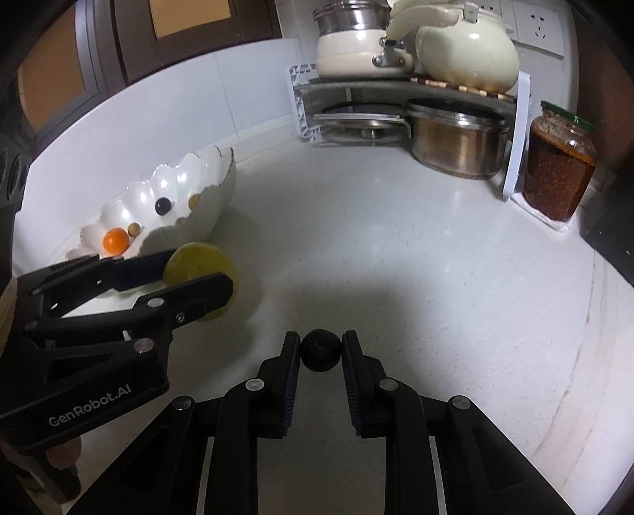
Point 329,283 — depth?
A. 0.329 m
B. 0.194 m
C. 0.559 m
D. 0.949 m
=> B
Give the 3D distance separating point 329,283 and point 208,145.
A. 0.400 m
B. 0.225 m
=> A
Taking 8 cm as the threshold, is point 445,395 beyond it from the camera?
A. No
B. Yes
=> B
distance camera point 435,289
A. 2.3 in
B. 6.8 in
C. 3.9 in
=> B
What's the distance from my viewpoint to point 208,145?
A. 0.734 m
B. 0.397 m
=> B
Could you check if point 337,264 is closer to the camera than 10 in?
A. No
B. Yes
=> B
